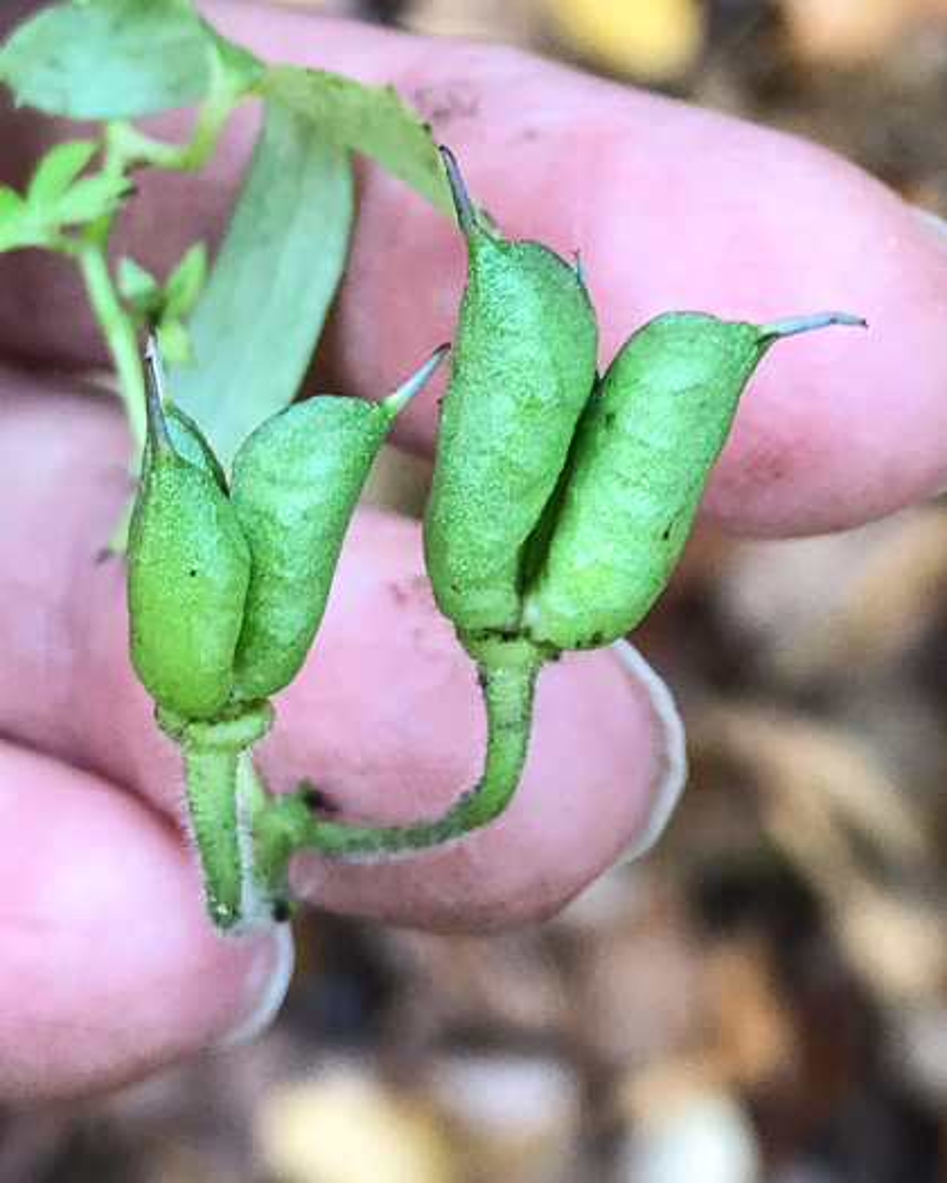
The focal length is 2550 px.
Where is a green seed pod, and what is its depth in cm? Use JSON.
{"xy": [501, 420], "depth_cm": 9.6}
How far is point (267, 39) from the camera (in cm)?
14.8
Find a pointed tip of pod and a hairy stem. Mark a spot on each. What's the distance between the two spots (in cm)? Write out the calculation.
Pointed tip of pod: at (156, 397), depth ≈ 9.5 cm
Hairy stem: at (474, 801), depth ≈ 11.2 cm
Offset in the image plane ≈ 2.0 cm
Depth offset = 11.2 - 9.5 = 1.7 cm
Straight-line distance = √(offset in the image plane² + depth offset²) = √(2.0² + 1.7²) = 2.6 cm
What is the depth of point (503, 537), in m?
0.098
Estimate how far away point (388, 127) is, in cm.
12.2
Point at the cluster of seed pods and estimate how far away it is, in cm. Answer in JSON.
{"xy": [494, 535], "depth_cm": 9.8}
